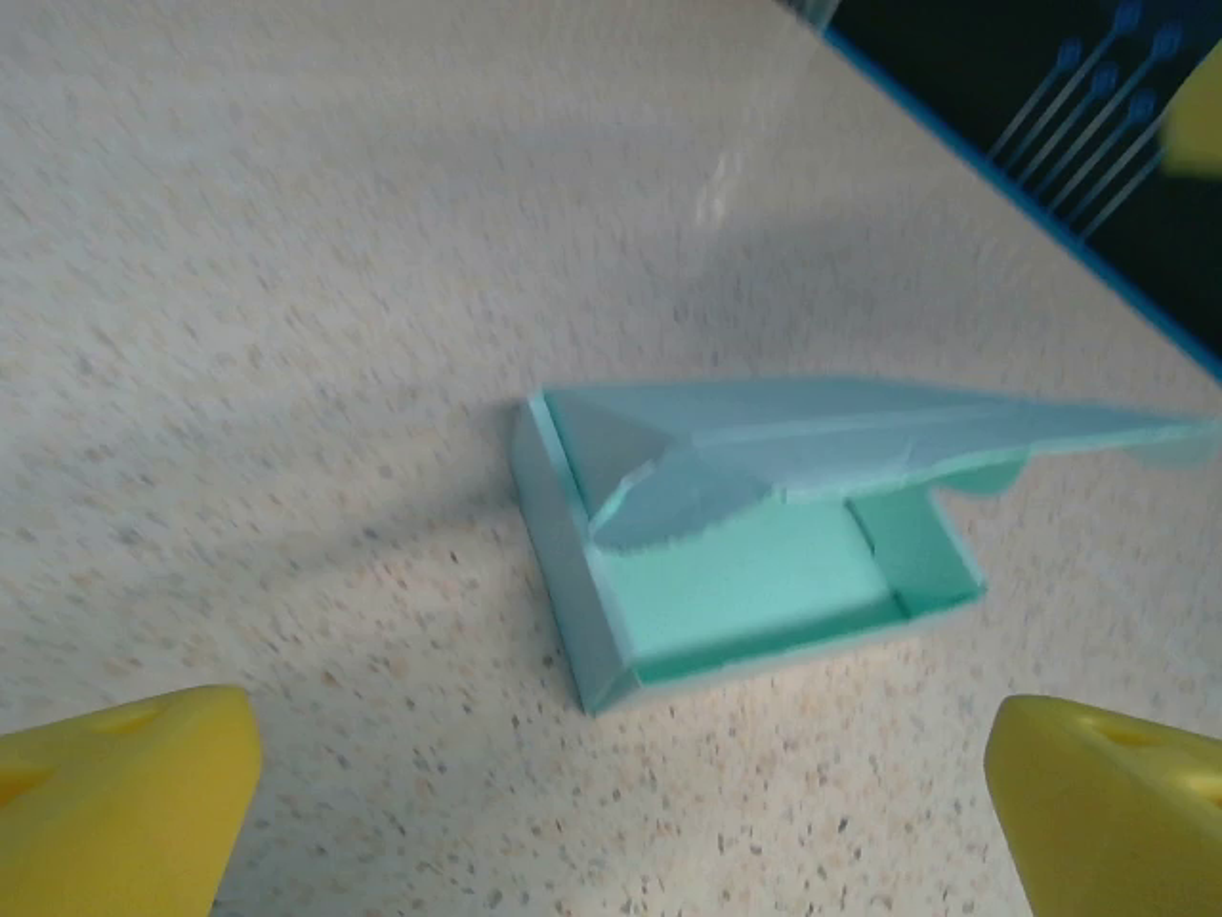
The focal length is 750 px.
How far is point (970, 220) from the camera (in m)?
0.559
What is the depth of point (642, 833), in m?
0.222
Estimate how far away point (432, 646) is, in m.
0.237
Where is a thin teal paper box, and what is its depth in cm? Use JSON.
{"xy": [638, 476], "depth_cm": 17.3}
